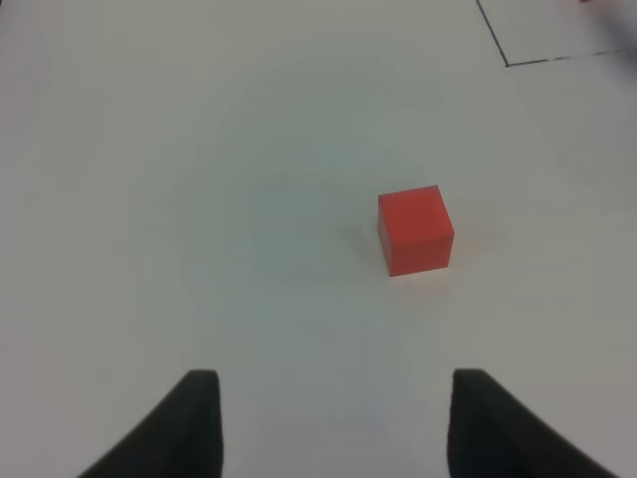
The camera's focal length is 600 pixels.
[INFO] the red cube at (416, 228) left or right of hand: right
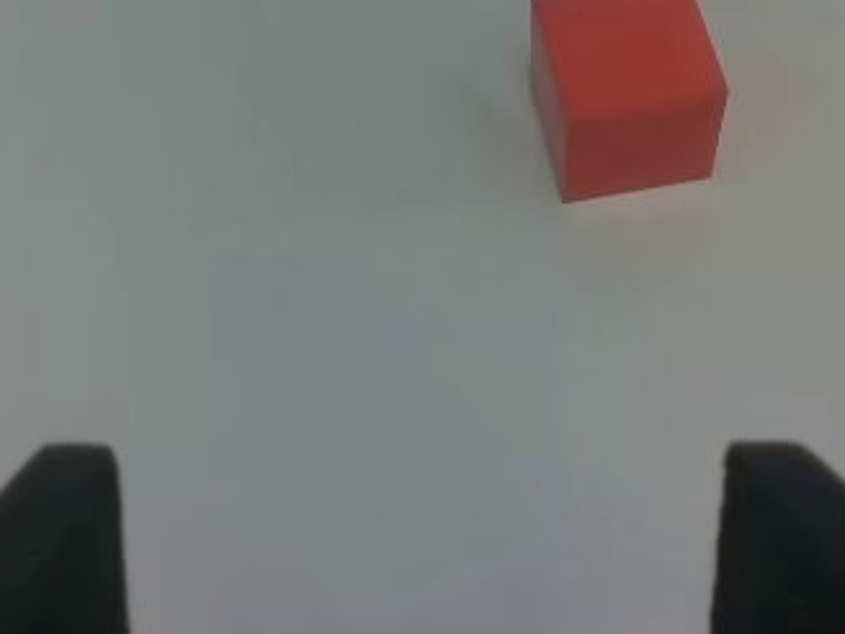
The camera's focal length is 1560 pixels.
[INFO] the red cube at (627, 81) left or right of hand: right
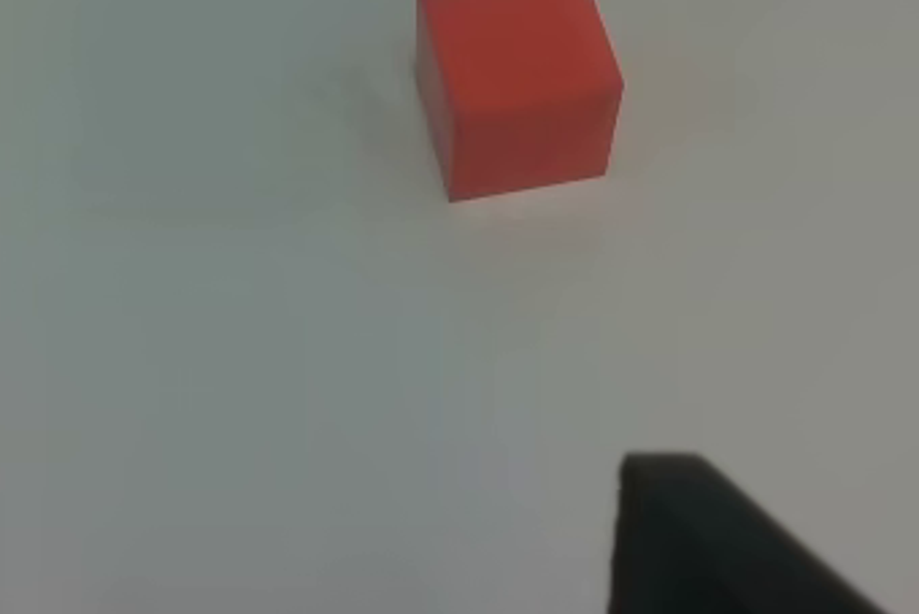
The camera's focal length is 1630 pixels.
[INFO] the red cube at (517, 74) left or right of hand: right
